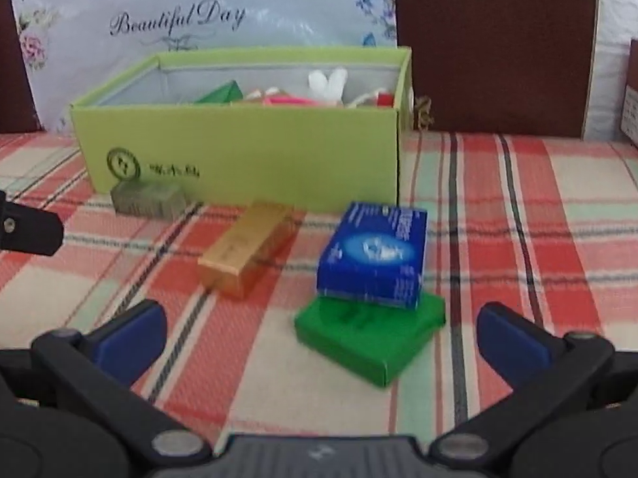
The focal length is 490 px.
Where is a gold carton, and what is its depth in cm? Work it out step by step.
Position in the image: (247, 247)
Opposite edges: (228, 226), (271, 264)
Apparent size = √((271 − 228)² + (264 − 226)²) = 57 px
Real size ≈ 3.7 cm
Distance = focal length × real size / apparent size = 490 × 3.7 / 57 = 31.8 cm
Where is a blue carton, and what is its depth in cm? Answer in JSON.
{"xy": [374, 253], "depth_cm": 26.5}
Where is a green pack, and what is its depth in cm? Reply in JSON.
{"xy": [371, 335], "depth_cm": 23.5}
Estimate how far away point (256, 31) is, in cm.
48.6
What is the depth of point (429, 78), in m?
0.479
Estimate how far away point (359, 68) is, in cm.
45.9
